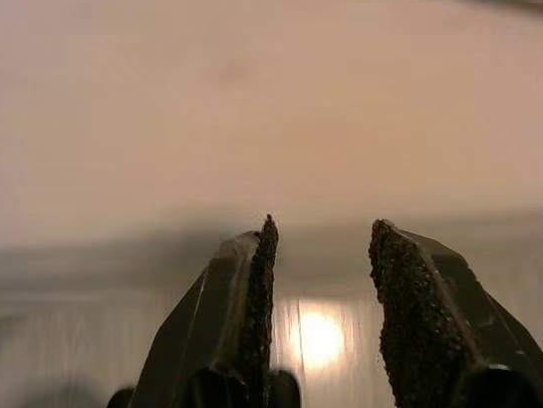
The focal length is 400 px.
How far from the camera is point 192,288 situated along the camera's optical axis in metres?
0.075

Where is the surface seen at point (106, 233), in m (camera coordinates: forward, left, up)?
(0.276, 0.112, -0.020)

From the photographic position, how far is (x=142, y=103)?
0.274 metres

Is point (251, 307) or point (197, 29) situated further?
point (197, 29)

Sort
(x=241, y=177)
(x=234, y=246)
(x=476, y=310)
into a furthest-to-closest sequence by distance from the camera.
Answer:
(x=241, y=177), (x=234, y=246), (x=476, y=310)

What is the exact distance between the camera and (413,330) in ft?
0.243

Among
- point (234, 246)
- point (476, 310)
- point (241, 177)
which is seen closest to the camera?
point (476, 310)

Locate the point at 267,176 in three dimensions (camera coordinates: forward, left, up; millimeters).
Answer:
(272, 2, 19)

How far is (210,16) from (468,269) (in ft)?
0.891

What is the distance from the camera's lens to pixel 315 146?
0.275 metres

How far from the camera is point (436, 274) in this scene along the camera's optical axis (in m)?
0.070

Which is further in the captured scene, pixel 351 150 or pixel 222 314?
pixel 351 150

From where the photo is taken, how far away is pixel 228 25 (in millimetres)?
287

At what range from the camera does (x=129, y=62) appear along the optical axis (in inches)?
10.95

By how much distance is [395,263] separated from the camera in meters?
0.088

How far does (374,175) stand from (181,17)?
0.573 ft

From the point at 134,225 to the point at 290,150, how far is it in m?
0.117

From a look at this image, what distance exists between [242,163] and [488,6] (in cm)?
21.5

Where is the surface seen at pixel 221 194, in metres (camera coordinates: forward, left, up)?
(0.270, 0.033, 0.007)

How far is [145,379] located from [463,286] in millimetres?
54

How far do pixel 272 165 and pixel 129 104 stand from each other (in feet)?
0.343

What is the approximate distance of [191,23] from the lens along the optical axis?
0.286m
